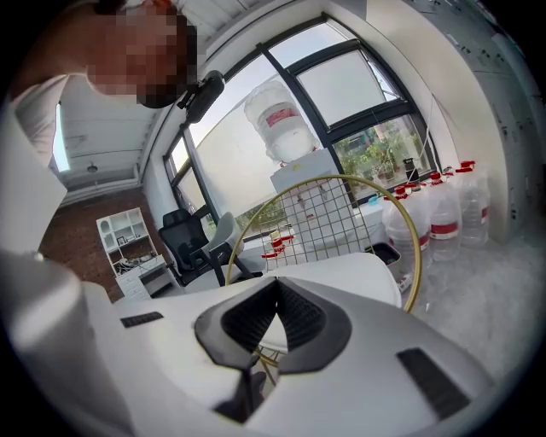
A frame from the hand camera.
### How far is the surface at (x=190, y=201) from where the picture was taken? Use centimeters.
Around 217.6 centimeters.

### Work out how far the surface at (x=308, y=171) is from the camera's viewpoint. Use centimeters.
50.5 centimeters.

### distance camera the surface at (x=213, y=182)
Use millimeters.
1727 millimeters from the camera.

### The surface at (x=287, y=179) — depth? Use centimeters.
Around 54.2 centimeters.

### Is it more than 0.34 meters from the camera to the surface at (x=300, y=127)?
Yes

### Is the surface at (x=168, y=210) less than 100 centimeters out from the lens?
No

